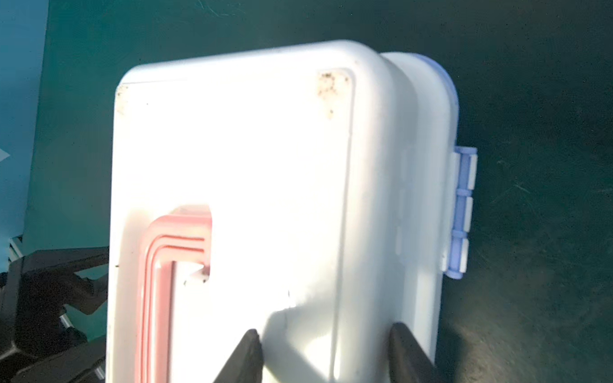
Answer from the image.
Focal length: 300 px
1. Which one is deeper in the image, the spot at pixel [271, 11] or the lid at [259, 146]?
spot at pixel [271, 11]
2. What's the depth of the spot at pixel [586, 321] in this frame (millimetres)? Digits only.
150
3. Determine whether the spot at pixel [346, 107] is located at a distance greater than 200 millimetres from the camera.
no
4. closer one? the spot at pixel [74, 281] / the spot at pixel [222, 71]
spot at pixel [222, 71]
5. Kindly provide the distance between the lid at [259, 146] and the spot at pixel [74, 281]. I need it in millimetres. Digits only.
217
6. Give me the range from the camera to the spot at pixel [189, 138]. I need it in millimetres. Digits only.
118
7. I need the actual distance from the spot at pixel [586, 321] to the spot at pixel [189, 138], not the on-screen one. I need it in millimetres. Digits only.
206
